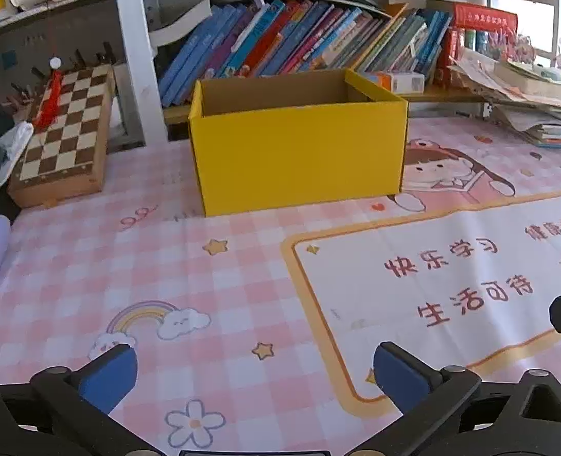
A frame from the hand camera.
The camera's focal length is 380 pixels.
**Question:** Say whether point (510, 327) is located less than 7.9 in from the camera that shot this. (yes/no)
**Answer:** No

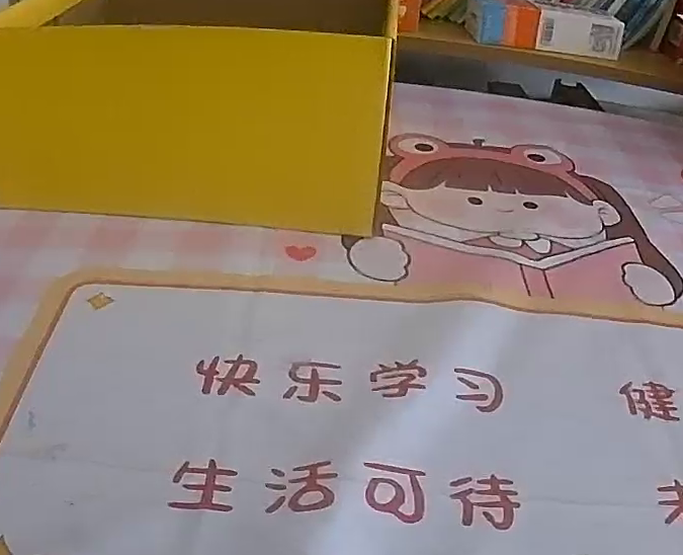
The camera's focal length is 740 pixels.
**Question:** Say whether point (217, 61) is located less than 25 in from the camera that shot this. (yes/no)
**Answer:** Yes

